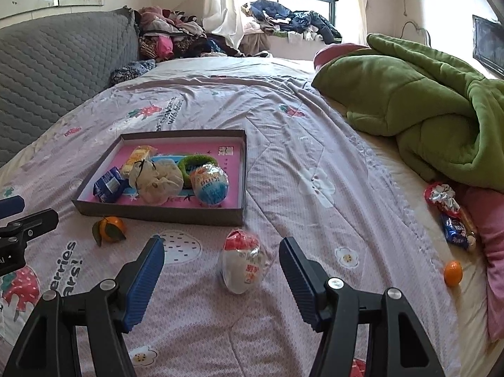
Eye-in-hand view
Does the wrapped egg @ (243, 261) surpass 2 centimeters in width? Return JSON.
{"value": true}

